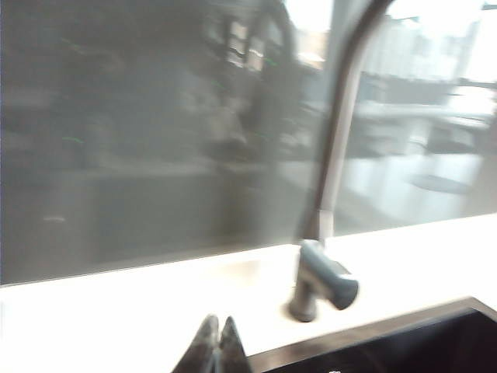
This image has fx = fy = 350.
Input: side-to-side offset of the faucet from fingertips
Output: Maybe 79 mm to the right.
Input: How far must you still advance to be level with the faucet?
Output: The faucet: 216 mm.
